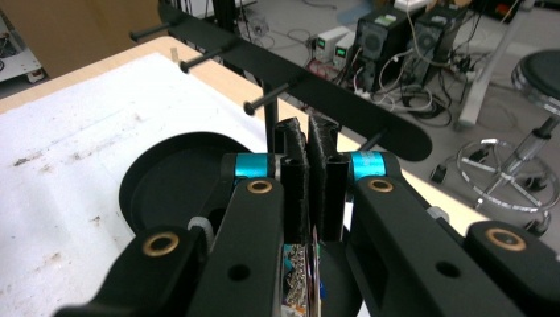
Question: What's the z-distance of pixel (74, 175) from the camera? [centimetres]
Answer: 37 centimetres.

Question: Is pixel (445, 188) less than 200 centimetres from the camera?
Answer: Yep.

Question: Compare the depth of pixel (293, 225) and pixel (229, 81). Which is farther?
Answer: Pixel (229, 81) lies farther out.

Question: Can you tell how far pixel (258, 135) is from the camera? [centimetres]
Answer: I'd estimate 42 centimetres.

